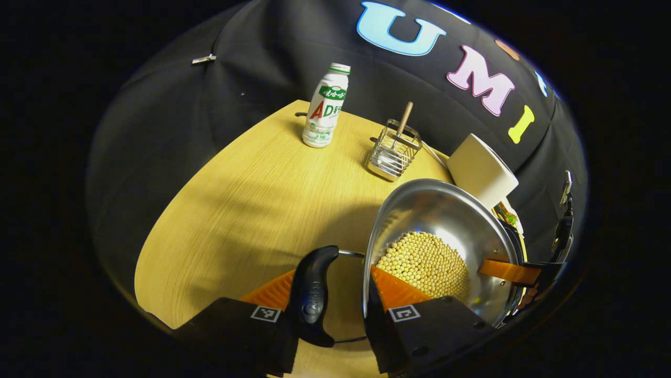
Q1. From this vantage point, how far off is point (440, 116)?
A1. 545 millimetres

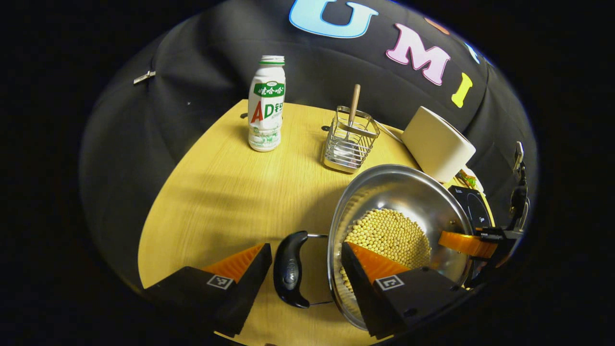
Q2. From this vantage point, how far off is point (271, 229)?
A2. 178 millimetres

